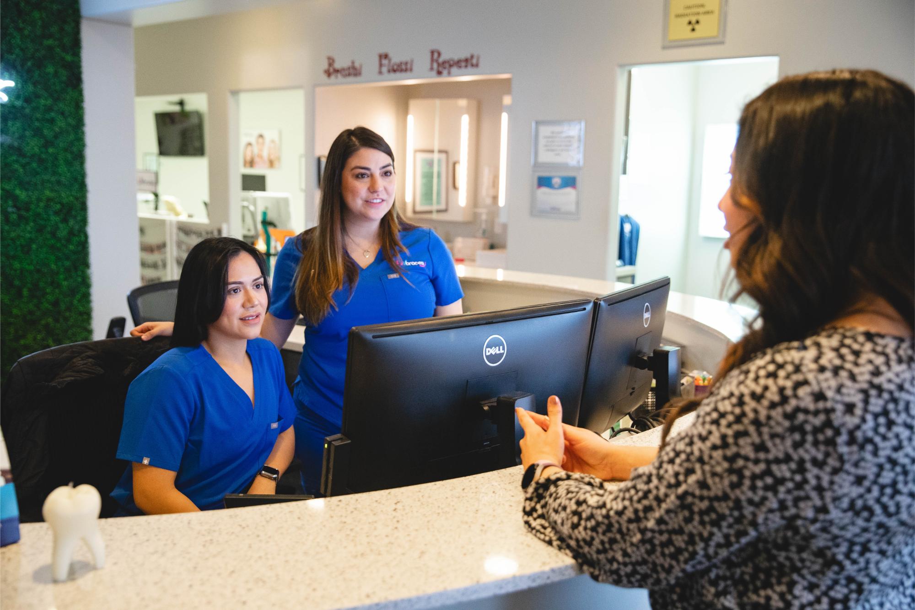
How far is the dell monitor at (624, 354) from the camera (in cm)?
172.1
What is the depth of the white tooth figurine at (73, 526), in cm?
86.2
